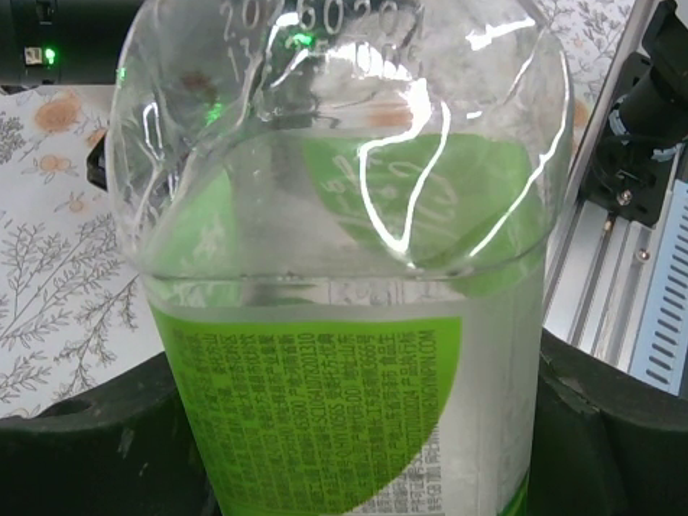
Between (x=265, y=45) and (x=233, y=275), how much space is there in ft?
0.093

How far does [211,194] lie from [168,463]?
37mm

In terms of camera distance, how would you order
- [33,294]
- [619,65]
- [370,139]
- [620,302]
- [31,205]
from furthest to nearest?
[619,65]
[620,302]
[31,205]
[33,294]
[370,139]

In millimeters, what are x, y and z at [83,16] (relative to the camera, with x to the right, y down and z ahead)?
(-78, -72, 169)

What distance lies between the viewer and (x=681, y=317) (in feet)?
1.418

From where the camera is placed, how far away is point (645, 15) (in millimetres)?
587

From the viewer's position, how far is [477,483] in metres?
0.079

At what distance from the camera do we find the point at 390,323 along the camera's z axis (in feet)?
0.208

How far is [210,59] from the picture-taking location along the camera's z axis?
0.071 metres

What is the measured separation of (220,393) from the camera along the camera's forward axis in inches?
2.82

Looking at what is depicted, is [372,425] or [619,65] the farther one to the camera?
[619,65]

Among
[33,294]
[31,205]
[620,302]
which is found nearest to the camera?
[33,294]

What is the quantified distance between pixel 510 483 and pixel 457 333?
33 millimetres

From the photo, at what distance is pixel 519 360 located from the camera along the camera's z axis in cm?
7.5

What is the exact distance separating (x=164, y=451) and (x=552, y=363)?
61 millimetres

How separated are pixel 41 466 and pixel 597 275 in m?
0.449

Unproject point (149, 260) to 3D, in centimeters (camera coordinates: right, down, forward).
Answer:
(-2.3, 0.0, 6.9)

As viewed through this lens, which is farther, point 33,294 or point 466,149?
point 33,294

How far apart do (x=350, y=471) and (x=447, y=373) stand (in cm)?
1.9

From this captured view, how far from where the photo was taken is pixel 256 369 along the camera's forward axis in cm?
6.8

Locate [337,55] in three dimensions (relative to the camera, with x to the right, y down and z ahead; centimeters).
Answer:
(-0.1, -2.4, 6.7)

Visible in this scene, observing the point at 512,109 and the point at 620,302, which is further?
the point at 620,302

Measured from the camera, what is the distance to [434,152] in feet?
0.209
